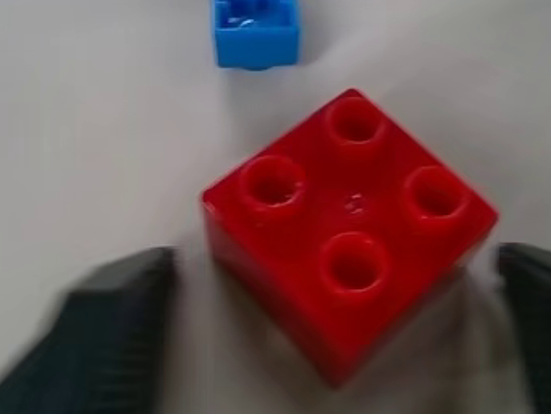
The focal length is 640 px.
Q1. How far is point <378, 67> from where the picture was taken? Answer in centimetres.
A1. 12.5 cm

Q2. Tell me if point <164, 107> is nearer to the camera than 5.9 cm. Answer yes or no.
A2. No

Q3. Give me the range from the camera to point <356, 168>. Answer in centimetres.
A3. 9.4 cm

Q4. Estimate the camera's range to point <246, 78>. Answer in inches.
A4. 4.9 in

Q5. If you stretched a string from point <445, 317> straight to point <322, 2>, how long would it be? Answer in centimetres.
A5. 7.0 cm

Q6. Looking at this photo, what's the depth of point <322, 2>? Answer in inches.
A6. 5.2 in

